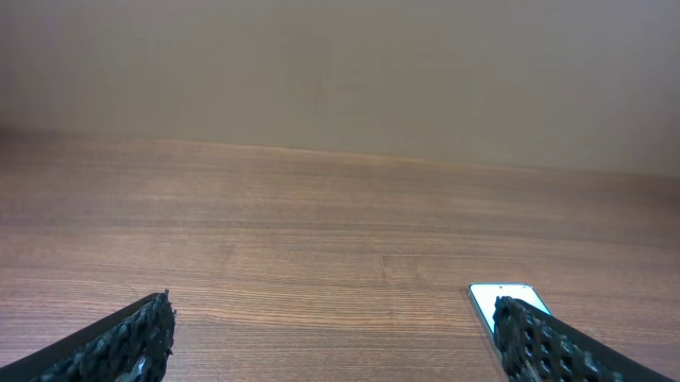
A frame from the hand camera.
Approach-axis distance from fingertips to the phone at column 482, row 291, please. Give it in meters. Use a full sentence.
Projected onto the approach axis, the distance from the fingertips to the phone at column 482, row 291 comes to 0.196 meters.

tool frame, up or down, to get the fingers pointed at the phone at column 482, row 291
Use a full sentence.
In the gripper's own frame, pointing straight at the phone at column 482, row 291 requires the gripper to move down.

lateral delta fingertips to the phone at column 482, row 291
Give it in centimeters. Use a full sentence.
Measured left/right from the fingertips, the phone at column 482, row 291 sits 14.4 centimeters right.

